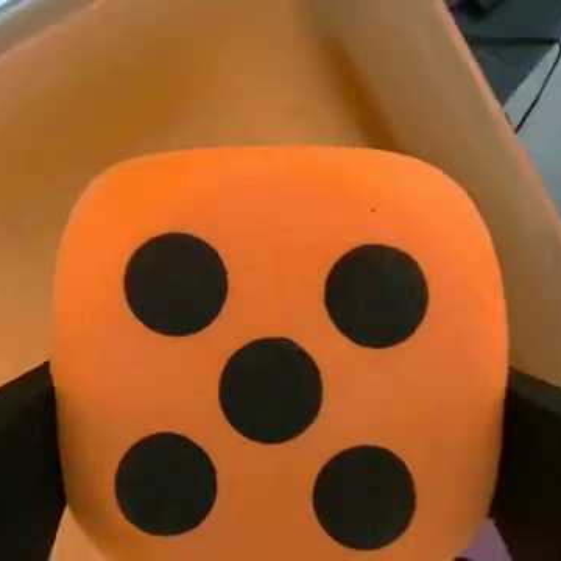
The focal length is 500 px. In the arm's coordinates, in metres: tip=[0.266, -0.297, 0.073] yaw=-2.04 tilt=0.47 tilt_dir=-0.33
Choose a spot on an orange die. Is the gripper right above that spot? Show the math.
Orange die: at (275, 351)
Where the gripper would land: (268, 368)
Gap right in the picture ≈ 0.000 m
Gap up in the picture ≈ 0.004 m
Picture right, in the arm's axes = (cos(yaw), sin(yaw)) = (cos(-2.04), sin(-2.04)) = (-0.452, -0.892)
Picture up, in the arm's axes = (-sin(yaw), cos(yaw)) = (0.892, -0.452)
Move = gap right · picture right + gap up · picture up = 0.000 · (-0.452, -0.892) + 0.004 · (0.892, -0.452) = (0.004, -0.002) m
Goal = tip + move = (0.266, -0.297) + (0.004, -0.002) = (0.270, -0.299) m
Distance to move = √(0.004² + (-0.002)²) = 0.004 m
Lined up (within 0.02 m)? 0.004 < 0.02, so yes
